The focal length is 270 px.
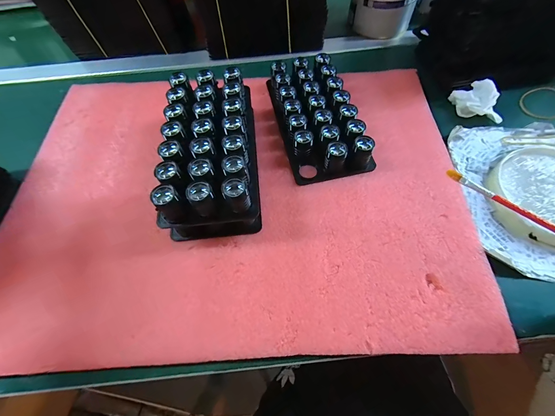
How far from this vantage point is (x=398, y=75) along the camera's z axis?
39.4cm

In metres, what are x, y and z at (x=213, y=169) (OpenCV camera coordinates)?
(-0.063, -0.038, 0.261)

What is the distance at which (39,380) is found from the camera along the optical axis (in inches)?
9.35

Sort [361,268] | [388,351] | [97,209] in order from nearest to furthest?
[388,351], [361,268], [97,209]

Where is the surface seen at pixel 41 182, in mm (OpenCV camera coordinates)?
(-297, -32, 335)

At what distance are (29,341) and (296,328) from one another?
0.247 metres

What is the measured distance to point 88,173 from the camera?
337 millimetres

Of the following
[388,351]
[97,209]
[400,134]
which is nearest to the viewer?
[388,351]

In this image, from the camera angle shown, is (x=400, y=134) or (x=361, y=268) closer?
(x=361, y=268)

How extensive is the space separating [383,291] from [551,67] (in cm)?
46.8

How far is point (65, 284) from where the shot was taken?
27.2 cm

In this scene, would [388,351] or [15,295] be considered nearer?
[388,351]

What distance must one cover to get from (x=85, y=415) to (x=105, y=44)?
98.2 centimetres

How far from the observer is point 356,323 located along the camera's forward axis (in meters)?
0.244

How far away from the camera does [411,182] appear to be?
0.311m

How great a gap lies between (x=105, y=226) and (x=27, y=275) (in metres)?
0.087

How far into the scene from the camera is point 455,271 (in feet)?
0.859

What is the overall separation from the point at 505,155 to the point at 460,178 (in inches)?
5.83

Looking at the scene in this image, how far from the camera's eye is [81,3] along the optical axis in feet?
1.281

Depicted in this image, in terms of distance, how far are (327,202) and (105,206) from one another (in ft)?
0.852

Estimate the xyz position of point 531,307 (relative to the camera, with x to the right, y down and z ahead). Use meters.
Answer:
(0.240, 0.094, 0.252)

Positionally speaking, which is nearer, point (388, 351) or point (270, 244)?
point (388, 351)

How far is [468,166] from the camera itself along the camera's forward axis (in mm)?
325
